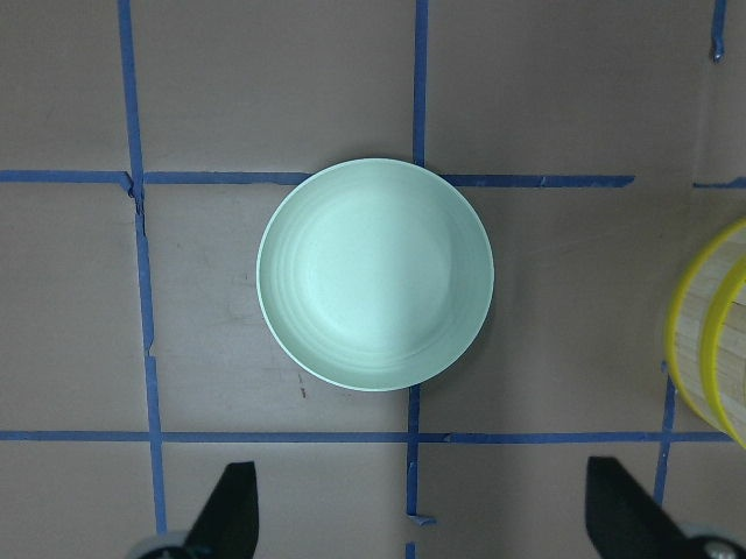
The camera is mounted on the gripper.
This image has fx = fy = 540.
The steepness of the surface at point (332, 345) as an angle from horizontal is 18°.
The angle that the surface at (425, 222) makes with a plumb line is 80°.
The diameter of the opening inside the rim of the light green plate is 19.0 cm.
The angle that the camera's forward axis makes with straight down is 11°.
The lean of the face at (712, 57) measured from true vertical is 90°.
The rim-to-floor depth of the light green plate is 2.4 cm.
